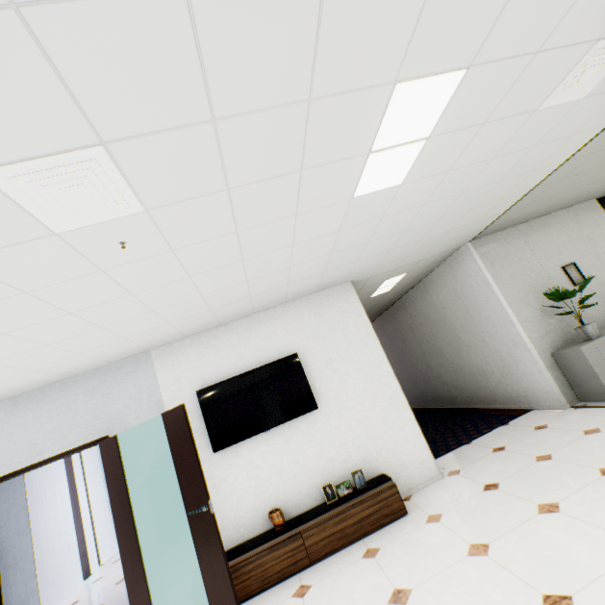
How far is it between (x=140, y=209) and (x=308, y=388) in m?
3.13

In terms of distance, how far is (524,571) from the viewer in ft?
7.01

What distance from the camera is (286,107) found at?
1.56m

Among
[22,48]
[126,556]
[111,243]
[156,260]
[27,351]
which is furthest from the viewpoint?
[126,556]

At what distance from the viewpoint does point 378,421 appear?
423 cm

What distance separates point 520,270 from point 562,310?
914 mm

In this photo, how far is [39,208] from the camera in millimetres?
1557

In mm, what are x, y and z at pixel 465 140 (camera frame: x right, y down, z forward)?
(1298, -1291, 2455)

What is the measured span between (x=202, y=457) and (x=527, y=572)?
3.35 meters

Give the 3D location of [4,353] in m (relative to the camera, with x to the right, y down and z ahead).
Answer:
(-2.70, 0.46, 2.80)

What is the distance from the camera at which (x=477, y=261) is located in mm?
5351

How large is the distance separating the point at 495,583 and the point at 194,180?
10.9 ft

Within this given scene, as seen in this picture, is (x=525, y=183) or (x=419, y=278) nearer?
(x=525, y=183)

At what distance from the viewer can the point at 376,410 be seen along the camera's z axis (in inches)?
168

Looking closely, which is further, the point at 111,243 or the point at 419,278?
the point at 419,278

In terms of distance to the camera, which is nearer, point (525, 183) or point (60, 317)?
point (60, 317)

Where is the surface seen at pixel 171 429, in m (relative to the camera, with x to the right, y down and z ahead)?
(-1.44, 1.40, 3.39)

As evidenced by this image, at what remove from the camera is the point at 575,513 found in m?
2.48

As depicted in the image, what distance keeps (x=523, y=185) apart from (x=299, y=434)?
14.1 feet

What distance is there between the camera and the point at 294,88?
149 cm

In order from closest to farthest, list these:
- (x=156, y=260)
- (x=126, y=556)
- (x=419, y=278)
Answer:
(x=156, y=260)
(x=126, y=556)
(x=419, y=278)

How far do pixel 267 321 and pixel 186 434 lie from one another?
1.83 metres

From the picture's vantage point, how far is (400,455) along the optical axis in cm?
412
